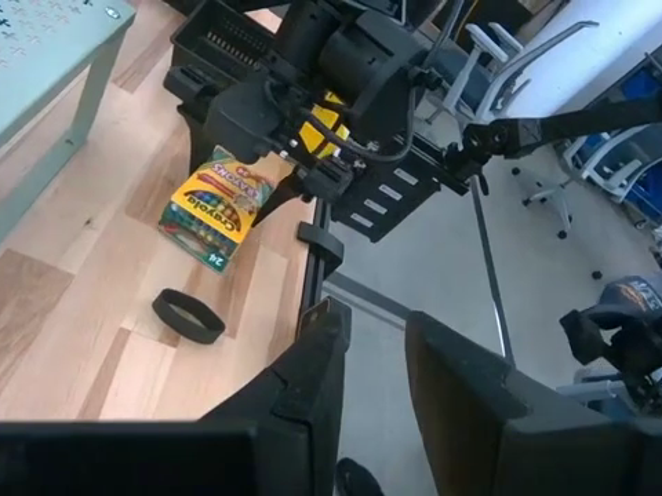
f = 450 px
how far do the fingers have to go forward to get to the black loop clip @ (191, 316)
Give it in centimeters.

Looks like 22.3 centimeters.

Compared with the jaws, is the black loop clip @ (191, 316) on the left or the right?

Left, no doubt.

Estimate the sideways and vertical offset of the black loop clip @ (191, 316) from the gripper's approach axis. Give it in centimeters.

It's 12.9 centimeters left and 11.6 centimeters down in the gripper's frame.

